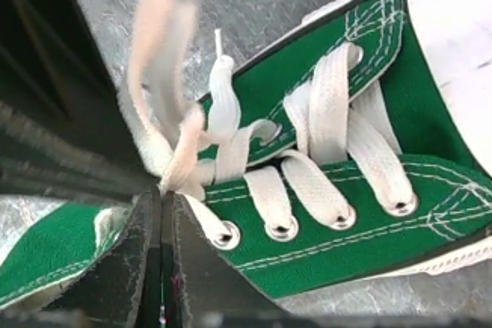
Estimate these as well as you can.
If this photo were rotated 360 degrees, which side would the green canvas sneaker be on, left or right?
Right

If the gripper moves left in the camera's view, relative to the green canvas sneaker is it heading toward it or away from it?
Away from it

